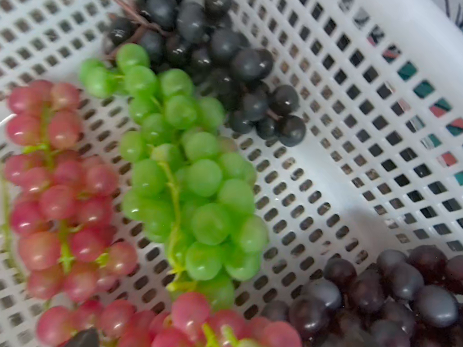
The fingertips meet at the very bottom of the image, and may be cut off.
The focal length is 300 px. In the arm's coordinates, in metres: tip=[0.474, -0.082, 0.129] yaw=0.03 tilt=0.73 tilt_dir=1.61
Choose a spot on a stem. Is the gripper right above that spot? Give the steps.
Stem: at (6, 249)
Spot straight below the gripper: (220, 319)
Offset right in the image ~ -0.127 m
Offset up in the image ~ 0.029 m
Image right, in the arm's axes = (cos(yaw), sin(yaw)) = (cos(0.03), sin(0.03)) = (1.000, 0.030)
Image up, in the arm's axes = (-sin(yaw), cos(yaw)) = (-0.030, 1.000)
Move = offset right * image right + offset up * image up = -0.127 * (1.000, 0.030) + 0.029 * (-0.030, 1.000) = (-0.128, 0.025) m
Target = tip + move = (0.474, -0.082) + (-0.128, 0.025) = (0.346, -0.057) m
Distance to move = sqrt((-0.128)**2 + 0.025**2) = 0.130 m
Lined up (within 0.02 m)? 0.130 >= 0.02, so no
